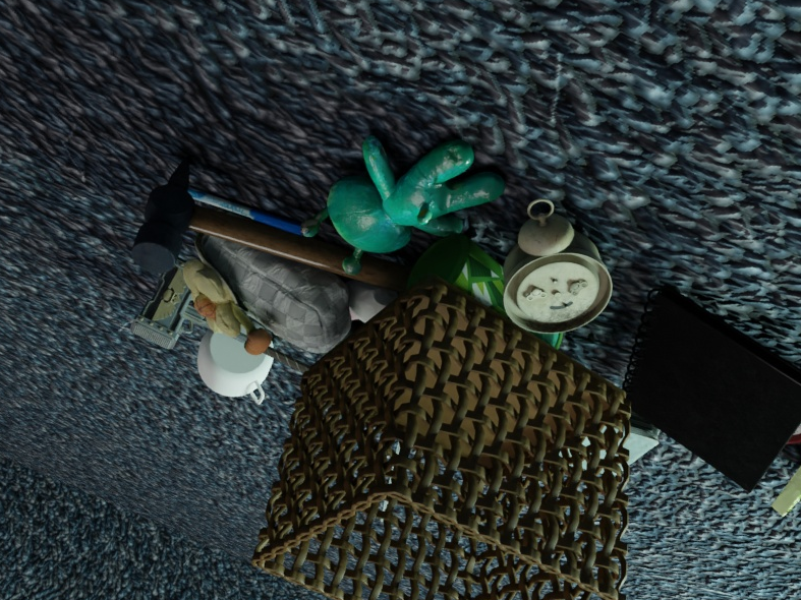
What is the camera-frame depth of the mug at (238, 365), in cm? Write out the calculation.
Edges: (196, 358), (267, 375)
Physical span parallel to the image plane: about 9.4 cm
Span in pixels = sqrt((267 - 196)^2 + (375 - 358)^2) = 73 px
Focal length: about 930 px
Distance from the camera = focal length * physical span / span in pixels = 930 * 9.4 / 73 = 119.8 cm
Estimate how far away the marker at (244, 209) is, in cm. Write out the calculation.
Edges: (188, 193), (301, 230)
Physical span parallel to the image plane: about 12.1 cm
Span in pixels = sqrt((301 - 188)^2 + (230 - 193)^2) = 119 px
Distance from the camera = focal length * physical span / span in pixels = 930 * 12.1 / 119 = 94.6 cm
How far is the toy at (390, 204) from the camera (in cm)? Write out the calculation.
Edges: (468, 144), (343, 270)
Physical span parallel to the image plane: about 15.4 cm
Span in pixels = sqrt((468 - 343)^2 + (270 - 144)^2) = 177 px
Distance from the camera = focal length * physical span / span in pixels = 930 * 15.4 / 177 = 80.9 cm
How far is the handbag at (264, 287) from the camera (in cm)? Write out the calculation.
Edges: (197, 250), (348, 300)
Physical span parallel to the image plane: about 16.6 cm
Span in pixels = sqrt((348 - 197)^2 + (300 - 250)^2) = 159 px
Distance from the camera = focal length * physical span / span in pixels = 930 * 16.6 / 159 = 97.1 cm
